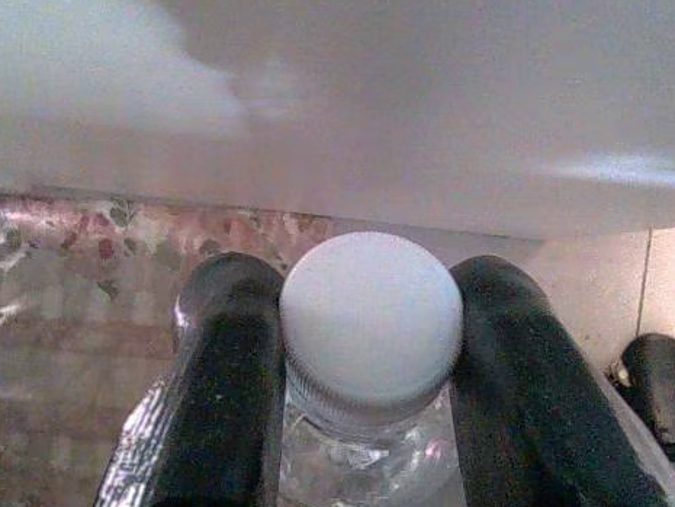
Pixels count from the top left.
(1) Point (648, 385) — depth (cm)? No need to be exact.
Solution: 62 cm
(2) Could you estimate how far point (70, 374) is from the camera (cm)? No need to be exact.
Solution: 66 cm
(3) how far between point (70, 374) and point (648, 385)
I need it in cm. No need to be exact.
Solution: 62 cm
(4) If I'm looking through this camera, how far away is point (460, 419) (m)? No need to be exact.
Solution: 0.09 m
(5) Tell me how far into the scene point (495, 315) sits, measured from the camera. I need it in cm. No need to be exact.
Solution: 8 cm
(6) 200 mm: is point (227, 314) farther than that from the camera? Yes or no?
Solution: no
